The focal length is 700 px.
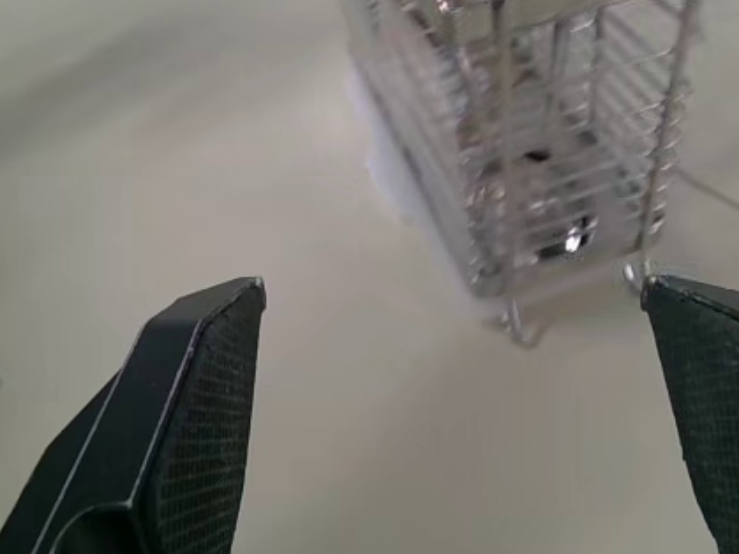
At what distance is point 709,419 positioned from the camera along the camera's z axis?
3.31 inches

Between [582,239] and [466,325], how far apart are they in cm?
5.9

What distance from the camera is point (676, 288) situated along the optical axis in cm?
9.3

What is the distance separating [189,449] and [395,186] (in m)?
0.298

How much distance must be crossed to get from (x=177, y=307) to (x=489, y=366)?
20.7 centimetres

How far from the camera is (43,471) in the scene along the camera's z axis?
0.199ft

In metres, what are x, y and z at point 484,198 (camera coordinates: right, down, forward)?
(0.040, -0.028, 0.247)

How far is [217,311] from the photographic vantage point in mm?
83

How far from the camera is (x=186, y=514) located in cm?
6.6

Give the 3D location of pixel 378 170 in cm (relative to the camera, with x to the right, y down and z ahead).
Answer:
(0.4, -5.7, 36.9)

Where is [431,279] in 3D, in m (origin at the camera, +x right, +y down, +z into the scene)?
(0.027, 0.001, 0.313)

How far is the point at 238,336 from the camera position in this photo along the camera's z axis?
3.51 inches

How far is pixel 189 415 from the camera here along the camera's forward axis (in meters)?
0.068

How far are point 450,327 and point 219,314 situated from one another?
218 mm

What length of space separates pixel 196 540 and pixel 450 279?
0.249 meters

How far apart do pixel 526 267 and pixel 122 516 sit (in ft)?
0.767

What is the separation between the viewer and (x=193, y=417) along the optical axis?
0.225ft

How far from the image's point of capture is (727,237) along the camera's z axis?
0.971 feet
